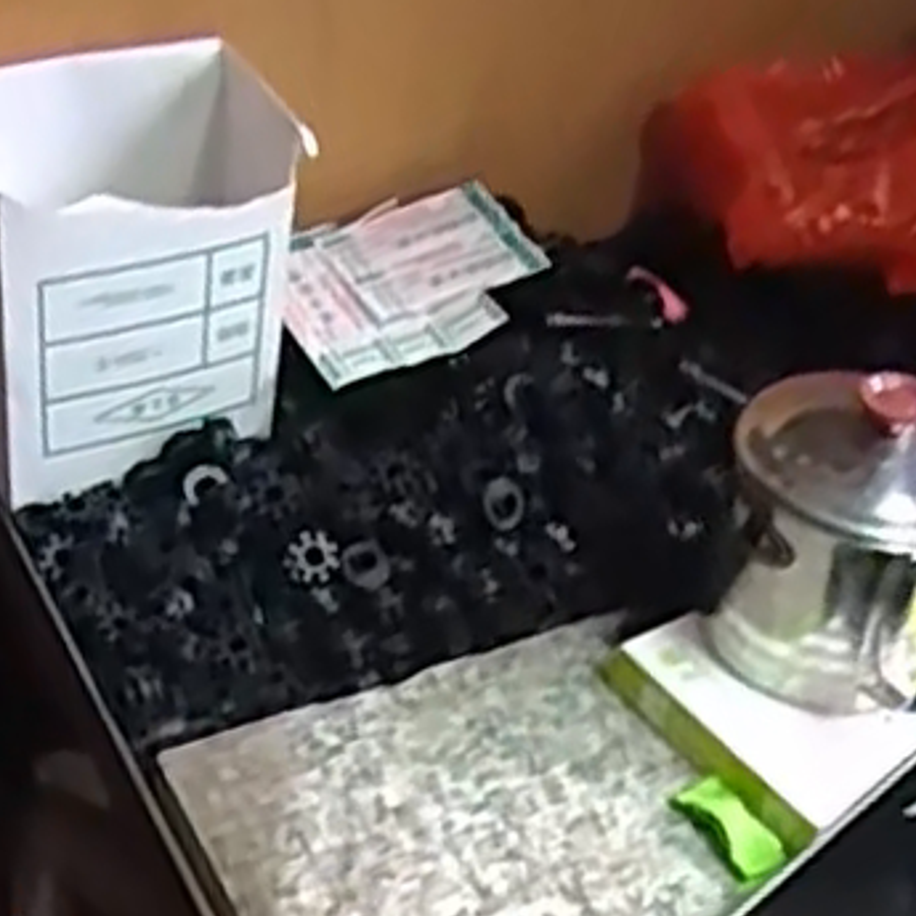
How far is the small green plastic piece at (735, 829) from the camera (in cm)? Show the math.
Opposite edges: (690, 782), (772, 874)
Physical span ~ 3.8 cm
Apparent span = sqrt((772 - 690)**2 + (874 - 782)**2) = 123 px
Focal length ~ 1530 px
Distance from the camera = focal length * physical span / apparent span = 1530 * 3.8 / 123 = 47.3 cm
